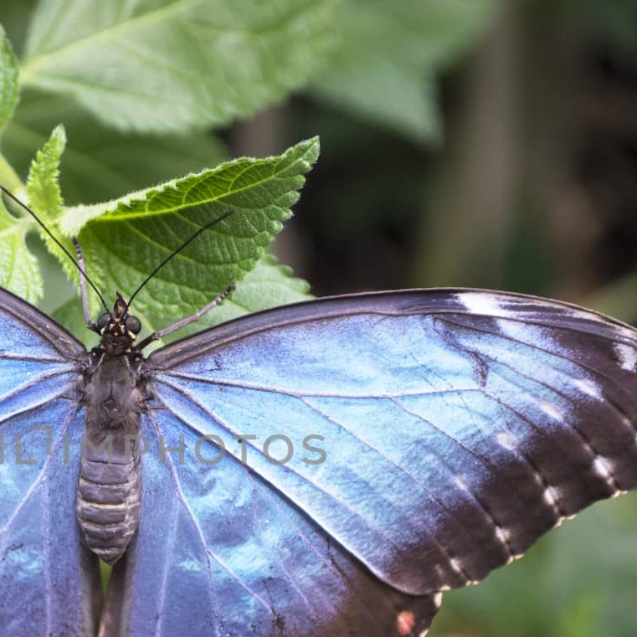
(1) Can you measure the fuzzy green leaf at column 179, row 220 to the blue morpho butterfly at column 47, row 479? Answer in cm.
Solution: 3.6 cm
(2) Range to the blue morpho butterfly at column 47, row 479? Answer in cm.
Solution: 18.0 cm
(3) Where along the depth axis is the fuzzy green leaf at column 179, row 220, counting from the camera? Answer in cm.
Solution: 15.6 cm
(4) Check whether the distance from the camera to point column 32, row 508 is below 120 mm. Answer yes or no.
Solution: No
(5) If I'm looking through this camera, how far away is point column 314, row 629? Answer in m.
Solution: 0.173 m
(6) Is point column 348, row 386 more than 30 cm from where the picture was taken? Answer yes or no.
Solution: No
